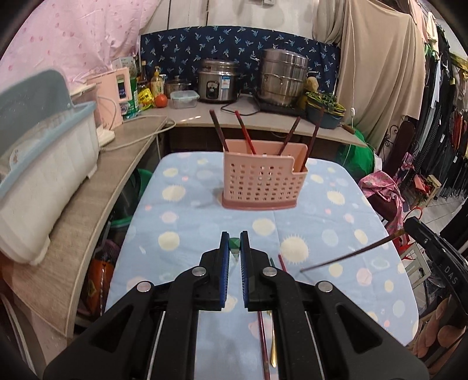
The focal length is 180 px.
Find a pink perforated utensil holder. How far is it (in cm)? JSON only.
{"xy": [263, 180], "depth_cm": 36.6}
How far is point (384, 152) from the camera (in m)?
1.113
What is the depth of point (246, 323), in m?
0.230
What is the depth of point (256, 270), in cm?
8.3
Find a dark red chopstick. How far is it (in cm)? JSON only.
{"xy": [244, 129], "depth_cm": 36.0}
